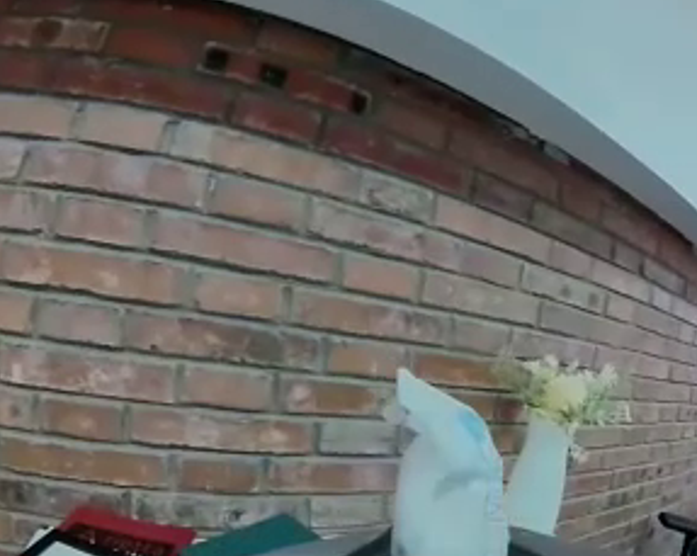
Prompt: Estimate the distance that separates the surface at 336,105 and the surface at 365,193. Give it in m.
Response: 0.129

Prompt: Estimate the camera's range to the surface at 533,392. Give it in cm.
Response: 45.5

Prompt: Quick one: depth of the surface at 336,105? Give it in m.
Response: 0.509

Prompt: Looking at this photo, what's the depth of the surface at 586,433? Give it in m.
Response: 0.625

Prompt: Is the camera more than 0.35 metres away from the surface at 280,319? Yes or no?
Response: Yes.

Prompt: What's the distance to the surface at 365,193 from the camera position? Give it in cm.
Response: 51.6

